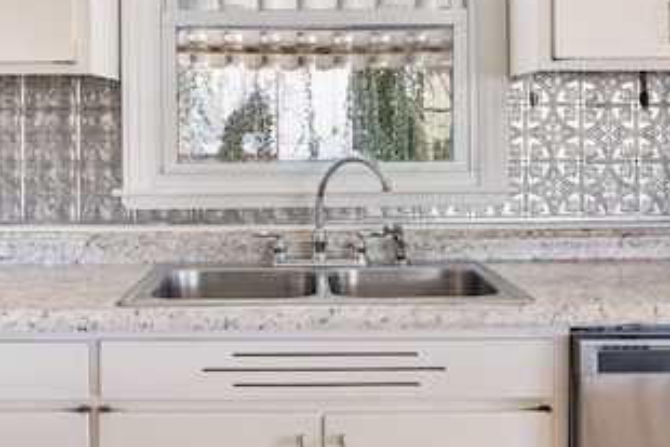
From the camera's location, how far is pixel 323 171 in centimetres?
234

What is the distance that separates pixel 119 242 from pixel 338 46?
87 cm

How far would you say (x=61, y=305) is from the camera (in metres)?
1.74

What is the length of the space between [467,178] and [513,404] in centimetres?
79

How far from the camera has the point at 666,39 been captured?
199 cm

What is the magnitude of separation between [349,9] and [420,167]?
1.71ft

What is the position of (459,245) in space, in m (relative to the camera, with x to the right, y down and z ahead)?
(0.36, 0.06, 2.33)

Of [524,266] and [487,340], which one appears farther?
[524,266]

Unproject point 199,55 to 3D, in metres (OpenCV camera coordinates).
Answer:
(-0.41, -0.51, 2.32)

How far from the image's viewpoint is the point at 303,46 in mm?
2330

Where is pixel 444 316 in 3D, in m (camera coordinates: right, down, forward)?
(0.24, 0.20, 1.74)

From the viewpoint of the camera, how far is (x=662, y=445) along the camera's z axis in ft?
5.76

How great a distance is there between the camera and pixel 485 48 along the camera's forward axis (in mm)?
2307

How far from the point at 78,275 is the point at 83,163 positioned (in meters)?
0.37

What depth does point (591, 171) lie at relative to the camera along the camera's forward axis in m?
2.37

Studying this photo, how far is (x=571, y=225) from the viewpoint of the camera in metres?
2.36

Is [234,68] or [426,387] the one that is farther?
[234,68]

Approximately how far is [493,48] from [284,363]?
1153 mm

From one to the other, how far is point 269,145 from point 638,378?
1188mm

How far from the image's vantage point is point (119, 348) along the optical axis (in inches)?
68.0
